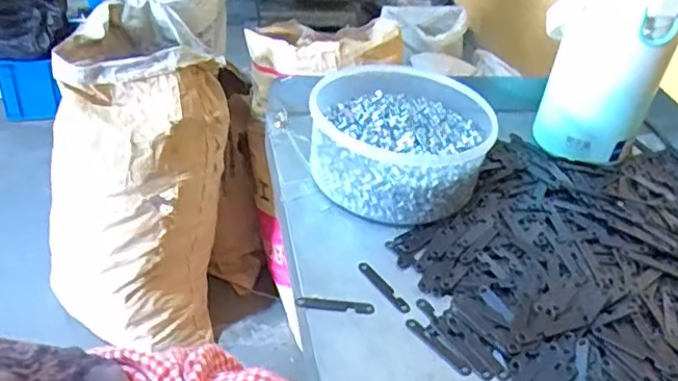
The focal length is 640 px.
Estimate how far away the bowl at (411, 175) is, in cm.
55.3
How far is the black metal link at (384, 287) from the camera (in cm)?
45.3
